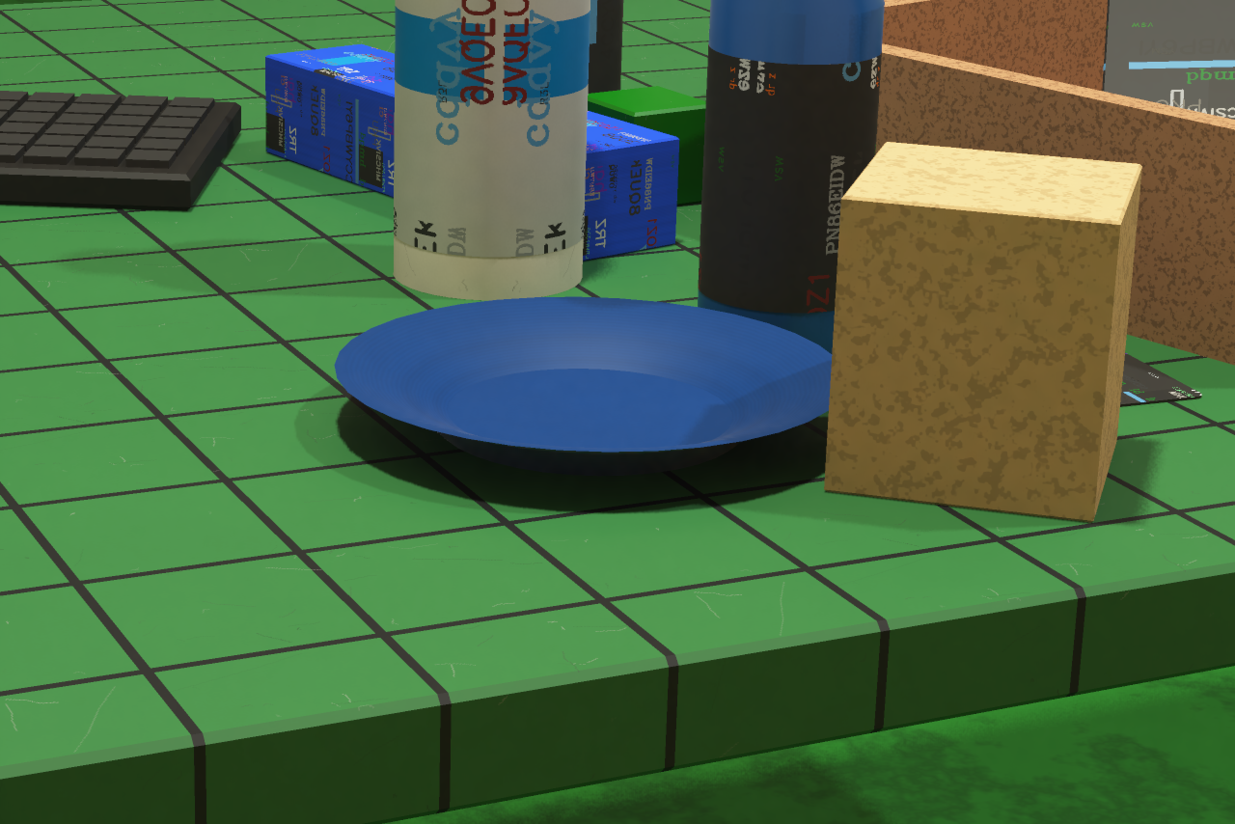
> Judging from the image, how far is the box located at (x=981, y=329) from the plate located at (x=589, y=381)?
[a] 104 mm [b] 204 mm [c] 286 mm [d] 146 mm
d
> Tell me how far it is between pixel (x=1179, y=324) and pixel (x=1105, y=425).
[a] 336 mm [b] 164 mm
b
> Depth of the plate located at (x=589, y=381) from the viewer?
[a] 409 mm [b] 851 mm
b
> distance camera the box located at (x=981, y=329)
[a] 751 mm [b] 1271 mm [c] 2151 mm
a
